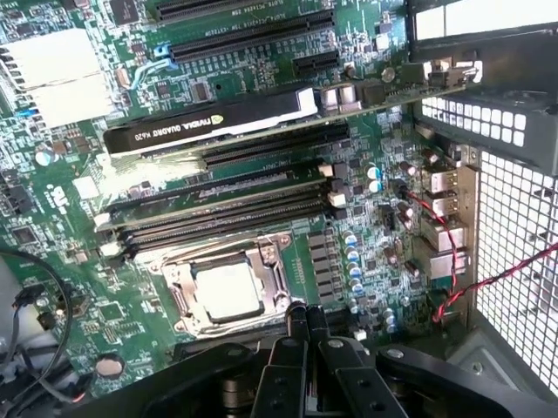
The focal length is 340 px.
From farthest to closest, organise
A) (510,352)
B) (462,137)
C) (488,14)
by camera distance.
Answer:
(510,352), (462,137), (488,14)

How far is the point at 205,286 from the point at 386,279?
135mm

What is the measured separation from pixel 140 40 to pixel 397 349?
19.3 cm

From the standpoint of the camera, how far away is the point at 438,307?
0.25 m

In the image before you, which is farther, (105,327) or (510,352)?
(105,327)

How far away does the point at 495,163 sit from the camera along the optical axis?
6.88 inches

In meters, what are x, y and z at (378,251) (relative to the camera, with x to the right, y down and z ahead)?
(0.073, 0.028, 0.249)

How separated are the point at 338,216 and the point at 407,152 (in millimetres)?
62

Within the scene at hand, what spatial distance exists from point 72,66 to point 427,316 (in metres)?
0.30

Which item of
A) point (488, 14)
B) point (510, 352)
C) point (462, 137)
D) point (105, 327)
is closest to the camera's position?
point (488, 14)

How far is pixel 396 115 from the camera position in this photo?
209 millimetres

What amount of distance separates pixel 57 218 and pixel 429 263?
246mm

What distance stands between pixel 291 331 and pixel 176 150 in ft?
0.28

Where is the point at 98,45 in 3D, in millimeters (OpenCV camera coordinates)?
(-98, -91, 184)

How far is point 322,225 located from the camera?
23.7 centimetres

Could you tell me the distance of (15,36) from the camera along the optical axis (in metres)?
0.18

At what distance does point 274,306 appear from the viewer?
0.26 meters

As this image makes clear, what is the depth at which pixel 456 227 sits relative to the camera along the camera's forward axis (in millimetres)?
216

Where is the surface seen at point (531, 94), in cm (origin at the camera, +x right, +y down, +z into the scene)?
(8.6, -4.0, 11.6)

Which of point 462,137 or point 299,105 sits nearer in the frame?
point 299,105

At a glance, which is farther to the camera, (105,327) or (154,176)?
(105,327)

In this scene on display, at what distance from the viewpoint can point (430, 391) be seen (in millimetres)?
88

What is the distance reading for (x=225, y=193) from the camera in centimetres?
19.9
